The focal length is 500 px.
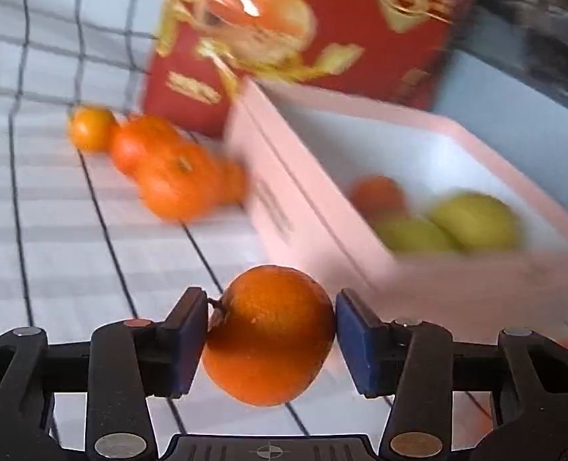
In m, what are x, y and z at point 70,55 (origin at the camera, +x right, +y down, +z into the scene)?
(-0.162, -0.130, 0.338)

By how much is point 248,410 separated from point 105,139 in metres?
0.20

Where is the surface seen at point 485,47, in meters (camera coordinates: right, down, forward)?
(0.223, -0.195, 0.489)

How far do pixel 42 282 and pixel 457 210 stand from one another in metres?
0.24

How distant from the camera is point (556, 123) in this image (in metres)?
0.37

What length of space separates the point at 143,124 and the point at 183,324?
8.48 inches

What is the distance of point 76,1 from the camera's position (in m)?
0.36

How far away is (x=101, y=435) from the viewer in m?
0.07

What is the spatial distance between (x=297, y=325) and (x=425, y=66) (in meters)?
0.34

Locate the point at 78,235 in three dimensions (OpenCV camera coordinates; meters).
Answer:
(-0.108, 0.004, 0.249)

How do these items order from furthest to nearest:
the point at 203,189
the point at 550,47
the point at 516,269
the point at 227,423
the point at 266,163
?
the point at 550,47 → the point at 266,163 → the point at 203,189 → the point at 516,269 → the point at 227,423

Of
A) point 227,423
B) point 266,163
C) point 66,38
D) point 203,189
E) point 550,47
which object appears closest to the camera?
point 227,423

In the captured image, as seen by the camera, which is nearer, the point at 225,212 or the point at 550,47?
the point at 225,212

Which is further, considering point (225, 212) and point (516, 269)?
point (225, 212)

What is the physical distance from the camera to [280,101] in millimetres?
349

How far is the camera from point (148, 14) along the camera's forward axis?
1.281ft

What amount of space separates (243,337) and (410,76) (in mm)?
331

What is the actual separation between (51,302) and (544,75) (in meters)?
0.48

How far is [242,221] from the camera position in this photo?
0.31m

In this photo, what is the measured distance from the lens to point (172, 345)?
0.334 feet

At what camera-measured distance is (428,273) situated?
0.21 m

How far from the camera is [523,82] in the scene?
39.7 centimetres
